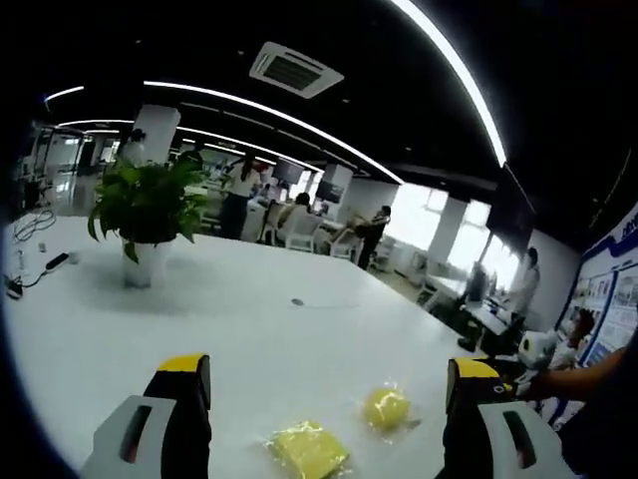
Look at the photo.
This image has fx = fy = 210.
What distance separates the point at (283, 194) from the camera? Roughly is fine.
Looks like 11 ft.

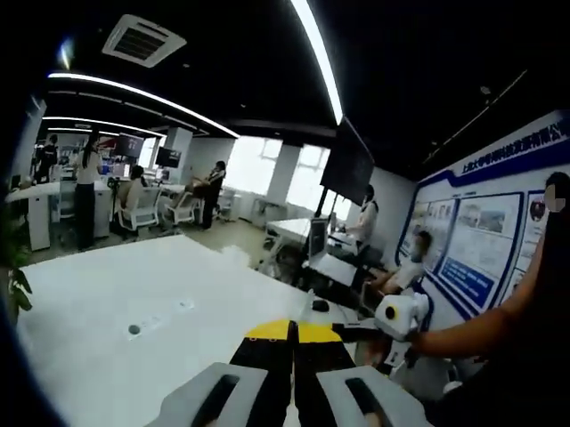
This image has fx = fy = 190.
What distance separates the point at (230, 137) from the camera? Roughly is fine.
Looks like 15 ft.

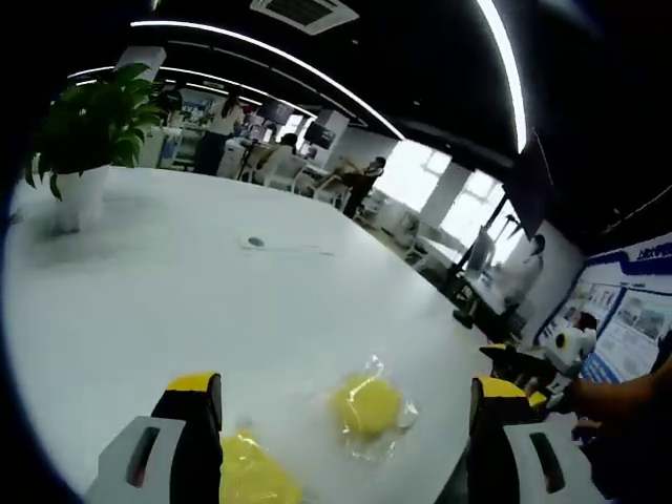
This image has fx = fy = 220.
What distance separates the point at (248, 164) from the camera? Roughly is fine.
Looks like 9 ft.

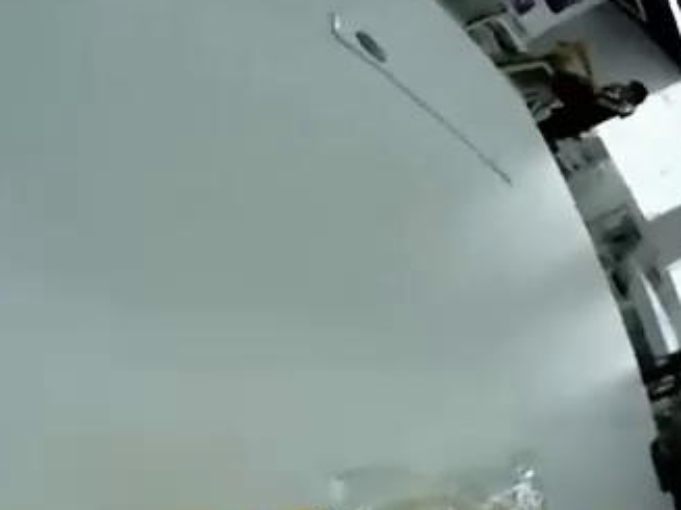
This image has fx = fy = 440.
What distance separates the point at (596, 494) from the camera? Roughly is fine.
Looks like 1 ft.

